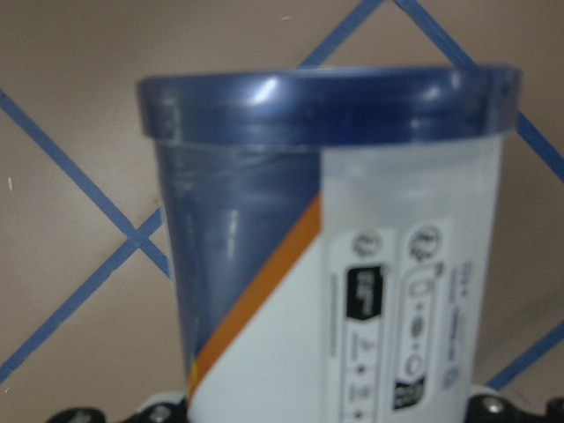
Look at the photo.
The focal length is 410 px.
* **deeper object, the spot at (146,307) vs the spot at (516,15):** The spot at (146,307)
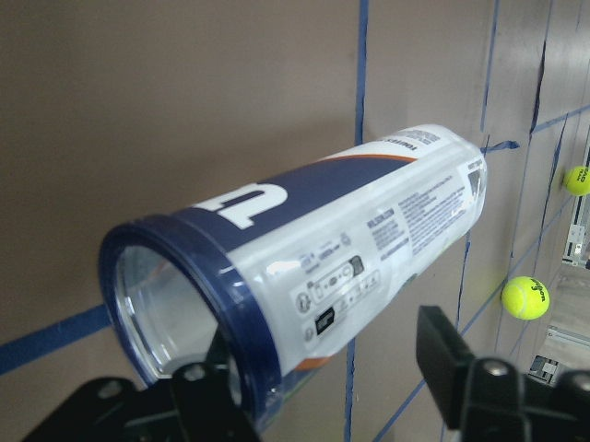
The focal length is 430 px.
* **deeper object, the spot at (30,41) vs the spot at (493,52):** The spot at (493,52)
